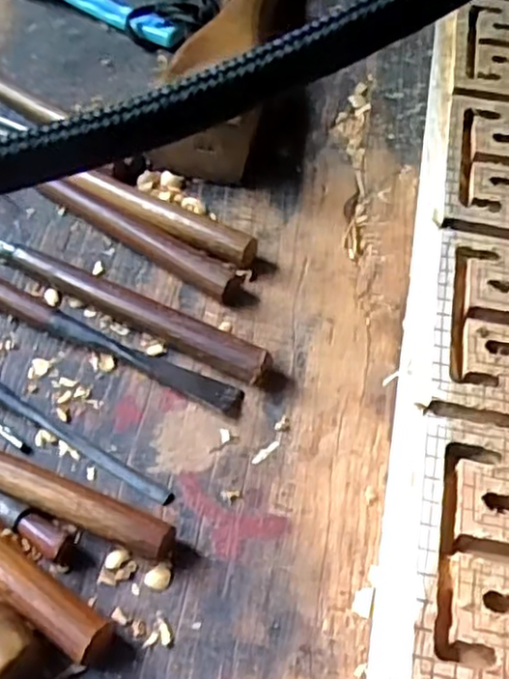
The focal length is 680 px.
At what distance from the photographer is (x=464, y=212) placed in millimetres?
384

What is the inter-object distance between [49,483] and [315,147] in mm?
287

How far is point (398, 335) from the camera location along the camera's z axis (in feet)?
1.212

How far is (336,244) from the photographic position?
0.409m

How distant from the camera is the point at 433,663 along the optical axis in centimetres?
24.4

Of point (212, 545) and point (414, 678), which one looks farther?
point (212, 545)

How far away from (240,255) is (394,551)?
0.594 ft

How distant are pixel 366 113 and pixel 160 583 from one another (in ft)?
1.148

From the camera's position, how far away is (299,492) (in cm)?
31.5

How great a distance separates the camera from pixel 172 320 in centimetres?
35.5

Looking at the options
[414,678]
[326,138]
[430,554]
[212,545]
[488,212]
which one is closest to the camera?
[414,678]

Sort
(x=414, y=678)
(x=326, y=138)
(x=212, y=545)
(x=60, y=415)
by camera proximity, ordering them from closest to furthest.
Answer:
(x=414, y=678) → (x=212, y=545) → (x=60, y=415) → (x=326, y=138)

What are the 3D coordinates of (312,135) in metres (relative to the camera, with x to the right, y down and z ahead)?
(0.039, -0.139, 0.472)

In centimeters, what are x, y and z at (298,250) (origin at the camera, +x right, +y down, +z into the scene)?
(2.6, -5.2, 40.5)

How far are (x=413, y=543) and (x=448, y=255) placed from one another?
0.527ft

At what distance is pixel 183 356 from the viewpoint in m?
0.358

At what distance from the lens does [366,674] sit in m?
0.267

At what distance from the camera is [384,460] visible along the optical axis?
0.324 metres

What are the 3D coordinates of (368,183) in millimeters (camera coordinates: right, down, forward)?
(73, -100, 445)

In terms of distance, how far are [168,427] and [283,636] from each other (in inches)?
4.45

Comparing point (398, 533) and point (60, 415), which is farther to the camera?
point (60, 415)

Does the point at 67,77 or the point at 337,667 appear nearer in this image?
the point at 337,667

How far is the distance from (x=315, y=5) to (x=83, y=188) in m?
0.291
